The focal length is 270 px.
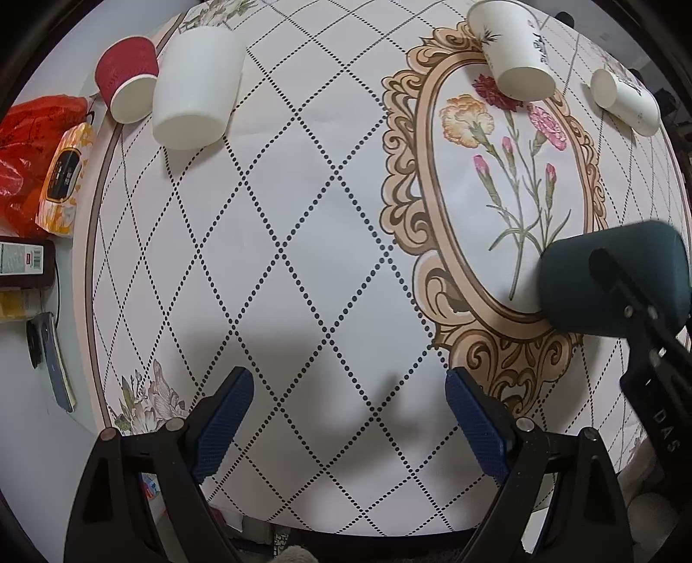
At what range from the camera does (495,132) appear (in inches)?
5.92

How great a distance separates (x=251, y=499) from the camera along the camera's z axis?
0.578ft

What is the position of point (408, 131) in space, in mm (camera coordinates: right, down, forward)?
(42, -113, 157)

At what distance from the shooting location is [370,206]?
0.161 meters

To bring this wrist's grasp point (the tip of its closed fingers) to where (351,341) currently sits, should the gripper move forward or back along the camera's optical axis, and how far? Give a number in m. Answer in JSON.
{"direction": "forward", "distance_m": 0.034}

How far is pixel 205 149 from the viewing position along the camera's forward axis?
16.8 centimetres

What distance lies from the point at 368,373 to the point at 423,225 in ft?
0.327

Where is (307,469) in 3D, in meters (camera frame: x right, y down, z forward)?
(-0.031, 0.134, 0.171)

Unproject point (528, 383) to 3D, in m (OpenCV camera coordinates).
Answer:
(0.133, 0.066, 0.155)

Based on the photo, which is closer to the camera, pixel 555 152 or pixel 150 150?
pixel 555 152

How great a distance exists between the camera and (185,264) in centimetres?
17.3

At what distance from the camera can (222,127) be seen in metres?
0.147

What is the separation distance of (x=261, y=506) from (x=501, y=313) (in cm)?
25.6

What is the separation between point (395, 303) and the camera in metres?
0.162

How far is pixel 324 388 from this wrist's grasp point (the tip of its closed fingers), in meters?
0.048

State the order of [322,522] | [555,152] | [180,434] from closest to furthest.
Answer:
1. [180,434]
2. [555,152]
3. [322,522]

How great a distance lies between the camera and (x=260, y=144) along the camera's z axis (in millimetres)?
164

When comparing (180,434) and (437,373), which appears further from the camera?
(437,373)

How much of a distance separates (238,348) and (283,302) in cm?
4.7

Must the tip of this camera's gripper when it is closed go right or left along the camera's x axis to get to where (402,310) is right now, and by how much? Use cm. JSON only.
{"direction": "right", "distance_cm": 3.4}

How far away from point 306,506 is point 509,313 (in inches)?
8.76

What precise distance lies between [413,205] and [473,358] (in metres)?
0.107

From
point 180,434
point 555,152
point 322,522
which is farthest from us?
point 322,522

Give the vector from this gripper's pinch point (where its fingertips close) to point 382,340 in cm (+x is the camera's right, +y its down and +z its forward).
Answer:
(2.2, -0.6, 3.3)

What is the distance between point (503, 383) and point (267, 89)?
28.9 centimetres

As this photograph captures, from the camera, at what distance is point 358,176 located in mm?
160
